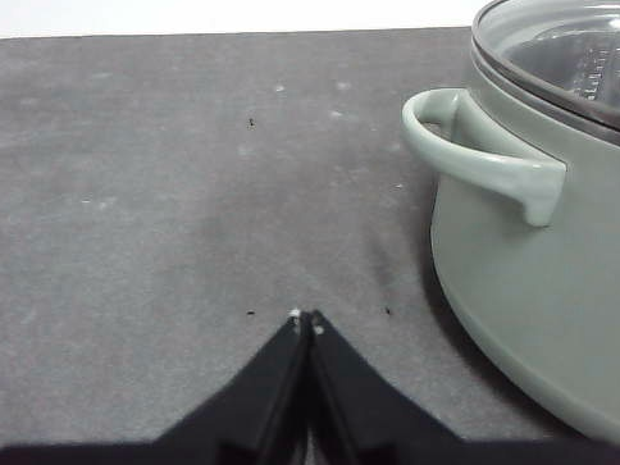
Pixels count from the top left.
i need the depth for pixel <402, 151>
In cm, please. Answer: about 47.5 cm
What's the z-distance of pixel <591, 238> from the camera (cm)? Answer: about 19.7 cm
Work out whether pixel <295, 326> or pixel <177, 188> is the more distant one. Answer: pixel <177, 188>
